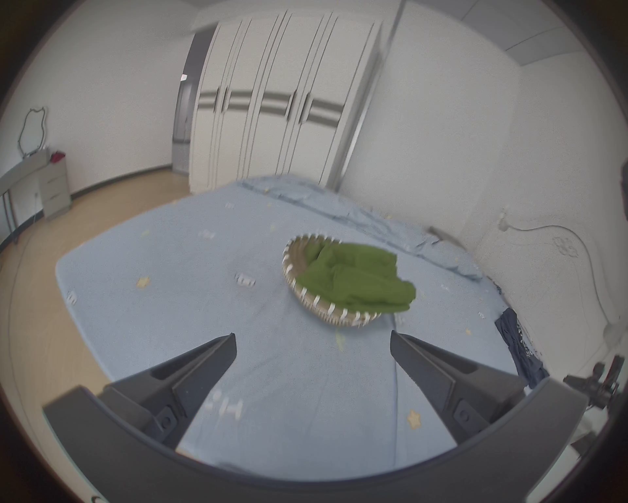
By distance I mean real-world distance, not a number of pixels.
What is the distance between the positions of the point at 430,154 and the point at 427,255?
126.3cm

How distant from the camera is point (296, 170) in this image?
4.369 ft

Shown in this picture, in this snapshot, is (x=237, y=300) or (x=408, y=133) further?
(x=408, y=133)

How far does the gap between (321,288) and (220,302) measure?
20.8 centimetres

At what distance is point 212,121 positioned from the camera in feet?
4.090

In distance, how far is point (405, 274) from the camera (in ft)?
2.048

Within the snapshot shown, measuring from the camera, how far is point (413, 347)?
70 mm

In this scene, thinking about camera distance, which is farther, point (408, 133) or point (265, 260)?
point (408, 133)

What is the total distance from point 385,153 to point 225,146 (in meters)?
1.571

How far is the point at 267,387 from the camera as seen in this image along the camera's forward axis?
0.704ft

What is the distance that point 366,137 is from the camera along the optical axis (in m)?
1.466

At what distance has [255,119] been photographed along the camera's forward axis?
1.179 meters

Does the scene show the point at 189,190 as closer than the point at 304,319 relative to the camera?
No

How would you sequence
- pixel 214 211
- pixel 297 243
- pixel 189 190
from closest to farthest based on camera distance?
pixel 297 243
pixel 214 211
pixel 189 190

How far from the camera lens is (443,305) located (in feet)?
1.728

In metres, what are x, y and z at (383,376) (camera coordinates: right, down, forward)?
(0.136, 0.244, 0.271)

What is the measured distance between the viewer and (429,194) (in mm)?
1543

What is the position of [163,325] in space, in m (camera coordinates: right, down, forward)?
(-0.269, 0.132, 0.227)

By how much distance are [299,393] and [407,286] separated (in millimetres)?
290

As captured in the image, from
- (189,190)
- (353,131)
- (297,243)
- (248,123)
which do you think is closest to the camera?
(297,243)

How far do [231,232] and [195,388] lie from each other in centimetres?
53.5

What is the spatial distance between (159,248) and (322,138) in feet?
4.162

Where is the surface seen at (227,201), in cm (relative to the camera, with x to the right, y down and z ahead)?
(-39.2, -23.0, 70.8)
